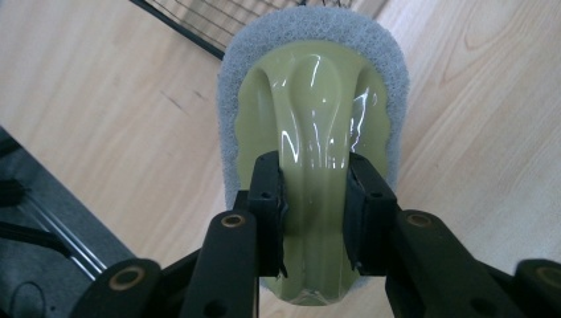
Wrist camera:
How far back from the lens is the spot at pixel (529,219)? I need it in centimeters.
The distance between the lens and the spot at pixel (529,219) is 19.2 centimeters.

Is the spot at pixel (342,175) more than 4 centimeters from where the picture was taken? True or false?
True

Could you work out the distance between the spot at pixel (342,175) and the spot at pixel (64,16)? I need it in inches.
The vector from the spot at pixel (342,175) to the spot at pixel (64,16) has a length of 15.1 inches.

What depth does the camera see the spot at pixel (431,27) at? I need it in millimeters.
The camera is separated from the spot at pixel (431,27) by 213 millimeters.

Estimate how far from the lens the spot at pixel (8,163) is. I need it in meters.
Measured from the camera, the spot at pixel (8,163) is 1.265 meters away.

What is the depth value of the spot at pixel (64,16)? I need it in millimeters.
The spot at pixel (64,16) appears at a camera distance of 318 millimeters.

